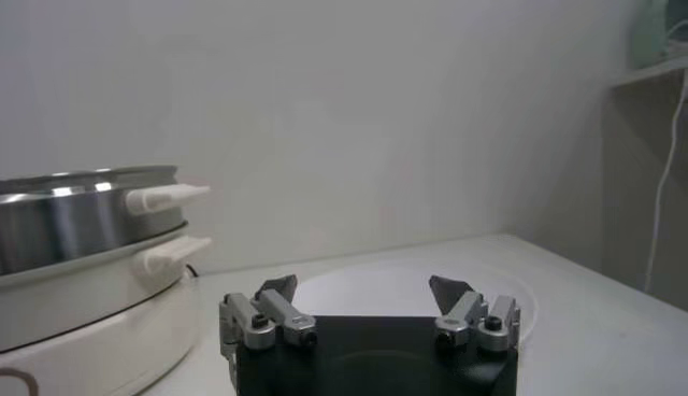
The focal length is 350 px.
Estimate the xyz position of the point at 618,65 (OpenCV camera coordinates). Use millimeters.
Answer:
(557, -277, 719)

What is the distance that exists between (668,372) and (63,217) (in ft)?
1.663

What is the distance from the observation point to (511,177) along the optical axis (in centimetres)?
74.4

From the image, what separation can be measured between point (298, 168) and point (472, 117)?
37.5cm

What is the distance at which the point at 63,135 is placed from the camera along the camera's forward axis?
715 mm

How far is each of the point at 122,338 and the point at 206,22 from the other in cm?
60.5

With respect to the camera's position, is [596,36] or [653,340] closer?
[653,340]

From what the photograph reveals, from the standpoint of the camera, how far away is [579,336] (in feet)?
1.121

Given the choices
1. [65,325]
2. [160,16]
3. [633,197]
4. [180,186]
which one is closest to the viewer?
[65,325]

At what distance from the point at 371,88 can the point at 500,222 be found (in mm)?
394

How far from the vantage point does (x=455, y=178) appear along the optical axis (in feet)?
2.431

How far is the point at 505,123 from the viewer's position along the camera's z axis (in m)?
0.728

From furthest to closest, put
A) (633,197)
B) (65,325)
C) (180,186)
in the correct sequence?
(633,197)
(180,186)
(65,325)

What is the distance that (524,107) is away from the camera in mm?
725

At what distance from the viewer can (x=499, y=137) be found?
732mm

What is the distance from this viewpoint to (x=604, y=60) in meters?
0.716

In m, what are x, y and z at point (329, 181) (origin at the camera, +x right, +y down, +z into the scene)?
(-0.039, -0.038, 0.736)

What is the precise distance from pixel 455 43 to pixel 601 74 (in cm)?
31.3

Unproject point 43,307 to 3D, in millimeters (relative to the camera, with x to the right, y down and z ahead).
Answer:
(-250, 88, 287)

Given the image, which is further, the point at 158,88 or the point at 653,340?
the point at 158,88

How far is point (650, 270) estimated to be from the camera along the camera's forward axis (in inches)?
29.84

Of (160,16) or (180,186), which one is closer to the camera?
(180,186)

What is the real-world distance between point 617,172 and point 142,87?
3.301 feet
